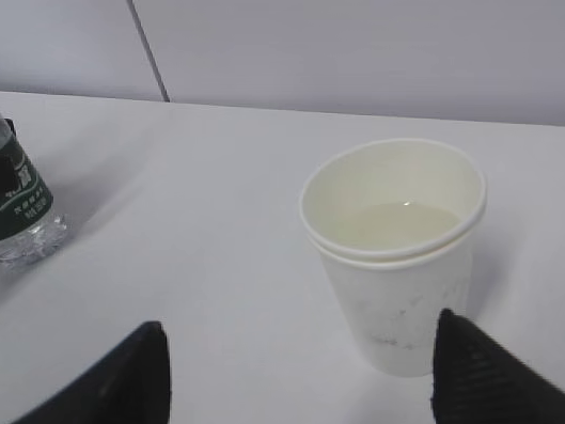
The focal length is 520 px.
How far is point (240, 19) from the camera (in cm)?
44.8
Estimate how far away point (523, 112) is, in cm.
39.3
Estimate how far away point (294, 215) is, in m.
0.355
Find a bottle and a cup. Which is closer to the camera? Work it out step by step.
Bottle: pixel (4, 197), depth ≈ 34.0 cm
Cup: pixel (394, 257), depth ≈ 18.4 cm
Comparison: 18.4 < 34.0
Closer: cup
